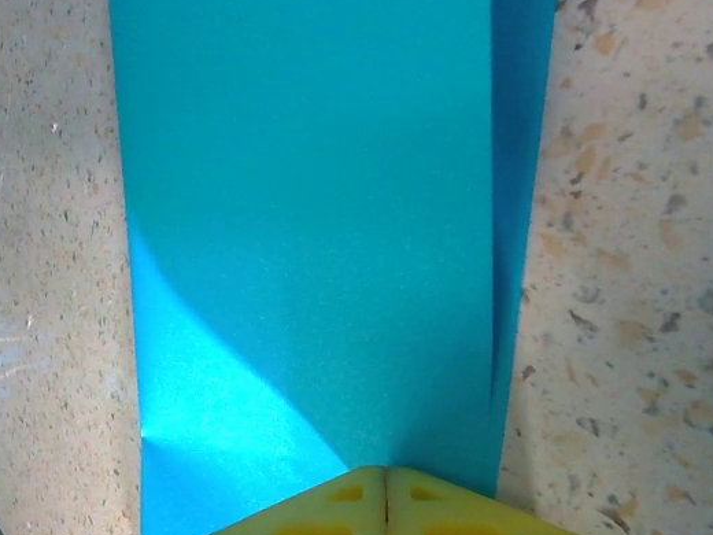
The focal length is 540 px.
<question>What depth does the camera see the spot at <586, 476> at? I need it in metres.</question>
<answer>0.068</answer>
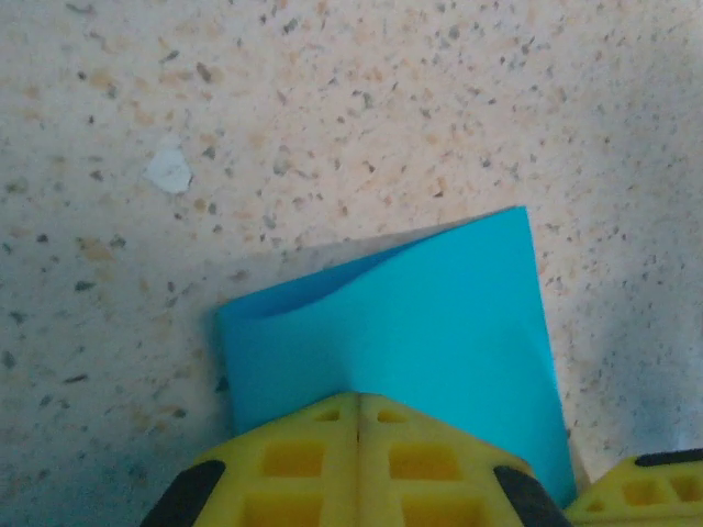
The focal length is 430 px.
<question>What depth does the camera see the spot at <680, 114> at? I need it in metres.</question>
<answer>0.179</answer>
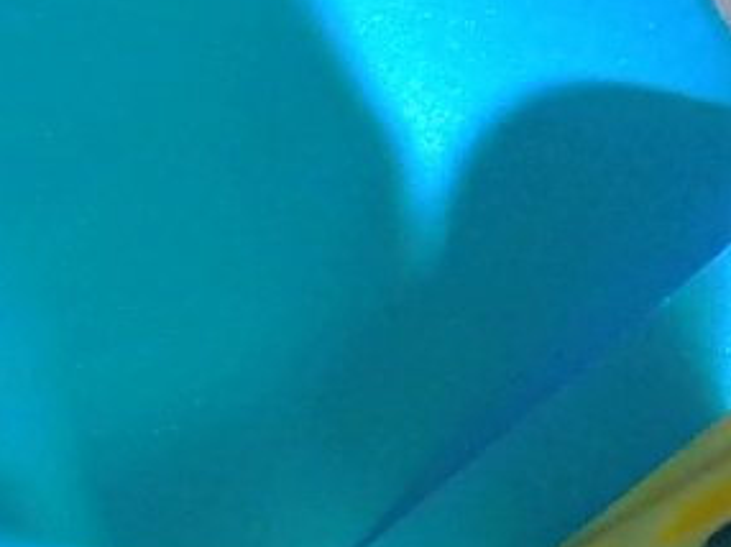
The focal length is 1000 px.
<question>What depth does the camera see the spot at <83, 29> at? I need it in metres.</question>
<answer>0.096</answer>
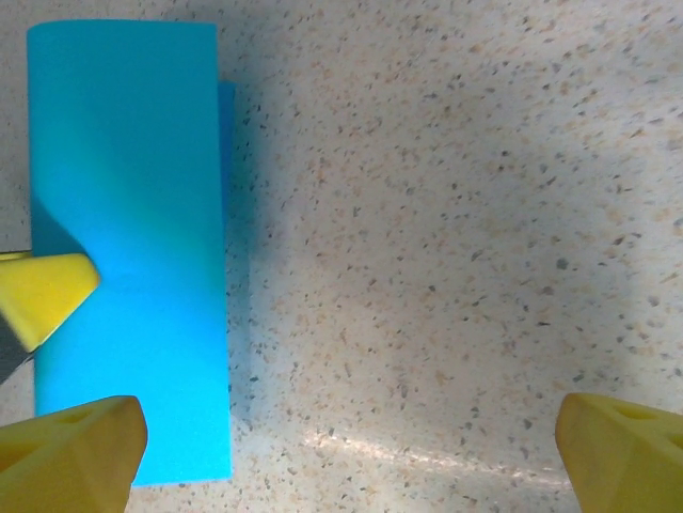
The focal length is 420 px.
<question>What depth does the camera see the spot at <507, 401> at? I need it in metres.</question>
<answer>0.150</answer>
